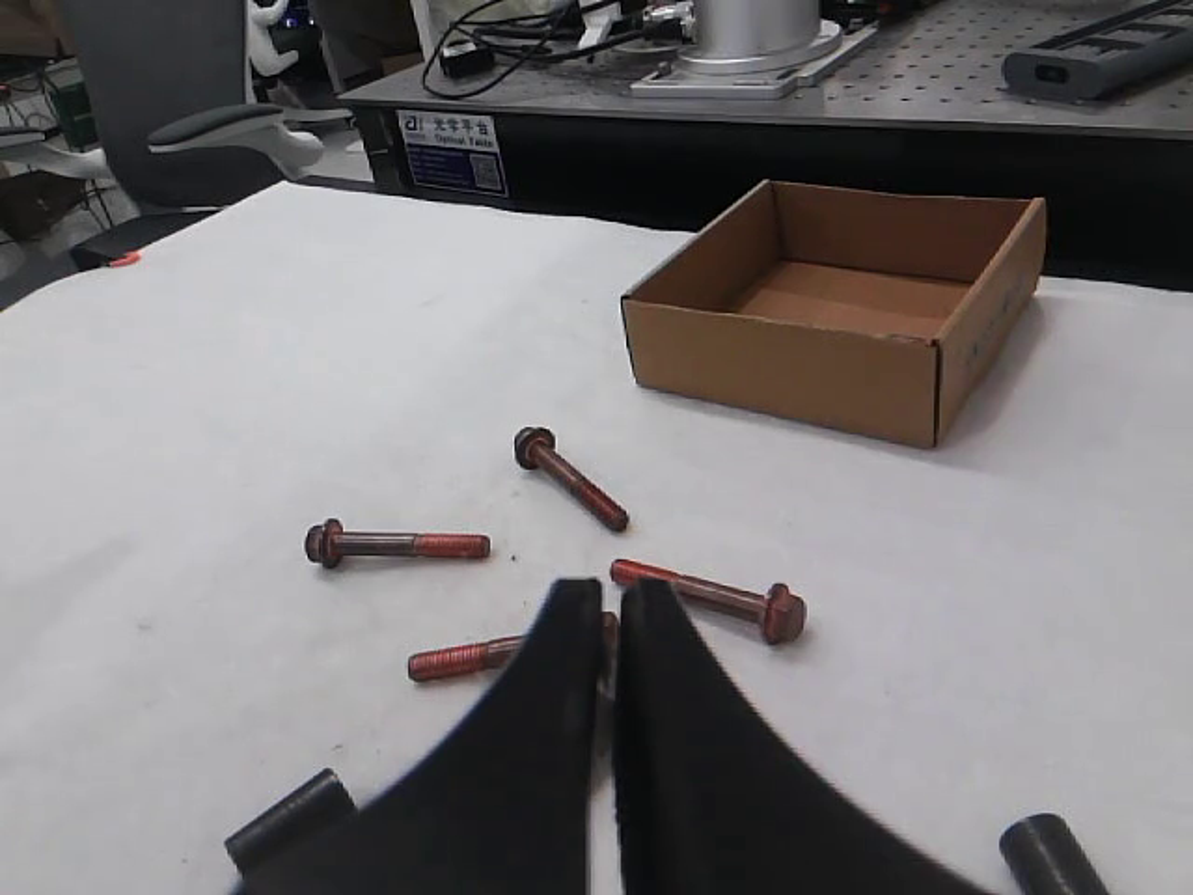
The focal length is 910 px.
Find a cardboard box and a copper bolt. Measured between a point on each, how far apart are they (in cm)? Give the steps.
Cardboard box: pixel (843, 308), depth ≈ 47.8 cm
Copper bolt: pixel (329, 541), depth ≈ 36.5 cm
Difference in the image plane ≈ 25.7 cm
Depth difference = 47.8 − 36.5 = 11.3 cm
Straight-line distance = √(difference in the image plane² + depth difference²) = √(25.7² + 11.3²) = 28.1 cm
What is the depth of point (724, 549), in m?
0.34
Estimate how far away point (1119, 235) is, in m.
0.50
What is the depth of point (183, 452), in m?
0.47
